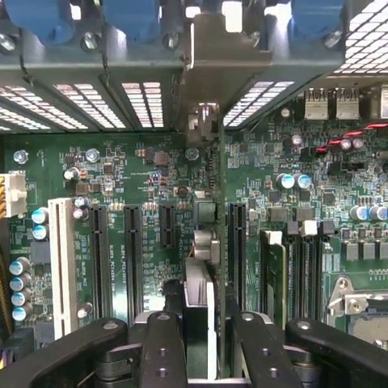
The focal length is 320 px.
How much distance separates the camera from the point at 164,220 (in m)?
0.185

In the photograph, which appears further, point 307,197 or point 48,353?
point 307,197

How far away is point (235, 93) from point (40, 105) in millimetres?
72

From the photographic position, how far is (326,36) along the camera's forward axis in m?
0.082

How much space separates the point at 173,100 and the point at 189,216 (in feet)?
0.287

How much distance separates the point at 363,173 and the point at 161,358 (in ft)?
0.567

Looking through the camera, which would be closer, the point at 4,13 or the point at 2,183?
the point at 4,13

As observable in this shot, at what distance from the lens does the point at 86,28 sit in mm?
77

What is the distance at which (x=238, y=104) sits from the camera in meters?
0.123

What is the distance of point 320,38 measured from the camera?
8.2 cm

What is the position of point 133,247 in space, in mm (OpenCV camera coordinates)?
(-36, 32, 188)

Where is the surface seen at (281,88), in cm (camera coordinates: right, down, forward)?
(2.8, -3.4, 10.4)

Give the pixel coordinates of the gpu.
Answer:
(202, 234)

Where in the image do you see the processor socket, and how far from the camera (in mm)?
[385,315], 202 mm

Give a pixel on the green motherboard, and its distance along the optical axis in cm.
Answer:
[125,169], 18.8 cm

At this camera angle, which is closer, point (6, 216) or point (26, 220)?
point (6, 216)

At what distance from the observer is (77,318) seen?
0.183 metres

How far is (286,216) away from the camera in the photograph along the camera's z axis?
0.192 meters

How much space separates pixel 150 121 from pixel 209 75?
0.252 feet

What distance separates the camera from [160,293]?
0.191m
